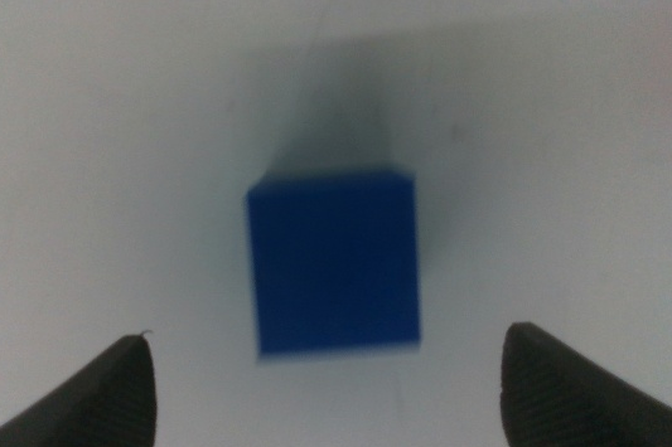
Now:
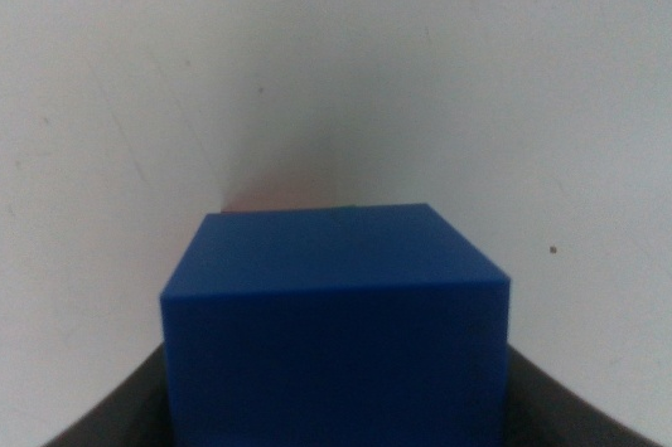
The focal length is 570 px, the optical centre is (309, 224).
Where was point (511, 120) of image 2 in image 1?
out of view
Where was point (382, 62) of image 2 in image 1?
out of view
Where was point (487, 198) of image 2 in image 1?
out of view
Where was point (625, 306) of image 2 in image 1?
out of view
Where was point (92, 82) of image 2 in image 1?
out of view
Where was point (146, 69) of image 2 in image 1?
out of view
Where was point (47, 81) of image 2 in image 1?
out of view
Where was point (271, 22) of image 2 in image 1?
out of view
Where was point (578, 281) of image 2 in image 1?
out of view
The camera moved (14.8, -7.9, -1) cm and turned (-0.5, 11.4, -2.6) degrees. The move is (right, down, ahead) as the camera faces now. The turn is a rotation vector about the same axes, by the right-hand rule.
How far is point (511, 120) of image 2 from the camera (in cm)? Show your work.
Match in image 1: out of view, so can't triangulate
Estimated depth ≈ 24.0 cm
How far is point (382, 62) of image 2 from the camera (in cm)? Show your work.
Match in image 1: out of view, so can't triangulate
Estimated depth ≈ 22.8 cm
